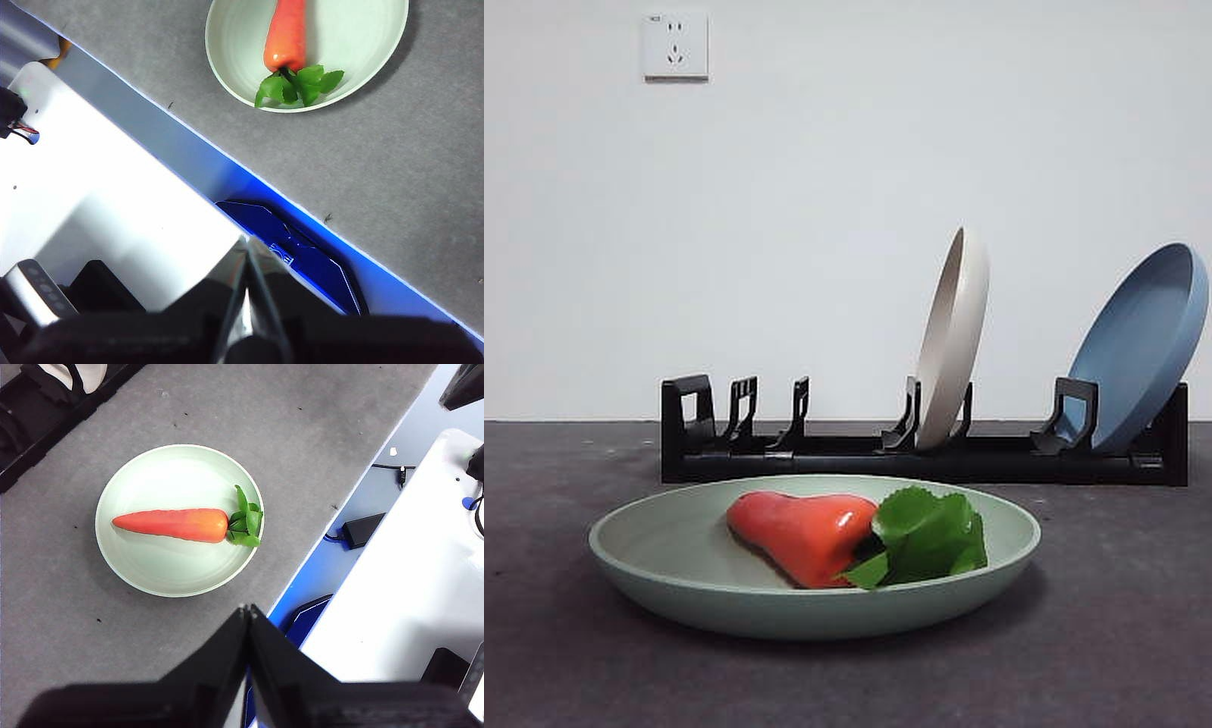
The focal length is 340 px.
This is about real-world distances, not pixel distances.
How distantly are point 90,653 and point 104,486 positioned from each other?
0.692ft

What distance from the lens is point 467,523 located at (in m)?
0.449

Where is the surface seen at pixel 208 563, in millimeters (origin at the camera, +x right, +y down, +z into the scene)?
(-48, 21, 418)

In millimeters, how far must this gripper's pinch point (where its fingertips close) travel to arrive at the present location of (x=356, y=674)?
298

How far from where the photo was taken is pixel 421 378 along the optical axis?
537 millimetres

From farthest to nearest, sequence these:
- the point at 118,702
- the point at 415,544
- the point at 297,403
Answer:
the point at 297,403 > the point at 415,544 > the point at 118,702

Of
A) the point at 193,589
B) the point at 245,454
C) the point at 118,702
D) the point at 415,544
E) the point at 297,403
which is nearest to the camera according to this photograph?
the point at 118,702

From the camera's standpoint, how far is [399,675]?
0.383 metres

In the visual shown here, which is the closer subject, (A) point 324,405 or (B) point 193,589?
(B) point 193,589

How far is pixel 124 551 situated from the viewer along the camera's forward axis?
1.371ft

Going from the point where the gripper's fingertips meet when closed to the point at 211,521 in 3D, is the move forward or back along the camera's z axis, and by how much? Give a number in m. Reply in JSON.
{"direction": "forward", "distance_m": 0.272}

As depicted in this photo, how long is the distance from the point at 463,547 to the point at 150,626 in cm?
39.6

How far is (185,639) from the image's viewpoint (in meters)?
0.393

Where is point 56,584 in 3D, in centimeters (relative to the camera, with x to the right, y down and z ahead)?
(-22.5, 4.4, 40.7)

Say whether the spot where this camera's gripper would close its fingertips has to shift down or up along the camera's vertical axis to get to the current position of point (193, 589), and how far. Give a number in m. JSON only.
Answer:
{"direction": "down", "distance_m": 0.023}

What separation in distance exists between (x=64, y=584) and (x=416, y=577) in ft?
1.385

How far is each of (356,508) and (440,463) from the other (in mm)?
884

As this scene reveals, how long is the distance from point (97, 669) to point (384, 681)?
315 mm

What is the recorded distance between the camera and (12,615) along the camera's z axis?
1.287 feet

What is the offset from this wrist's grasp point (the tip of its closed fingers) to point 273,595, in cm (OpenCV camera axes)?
(3.1, 3.2, 28.1)

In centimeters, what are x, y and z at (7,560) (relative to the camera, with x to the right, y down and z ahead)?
(-28.8, 1.6, 41.4)

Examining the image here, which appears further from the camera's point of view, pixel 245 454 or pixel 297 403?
pixel 297 403

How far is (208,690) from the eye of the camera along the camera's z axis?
6.5 cm

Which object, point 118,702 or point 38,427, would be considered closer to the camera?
point 118,702

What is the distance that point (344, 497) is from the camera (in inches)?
18.20

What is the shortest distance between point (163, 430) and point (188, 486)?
3.96 inches

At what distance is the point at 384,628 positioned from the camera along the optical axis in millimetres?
399
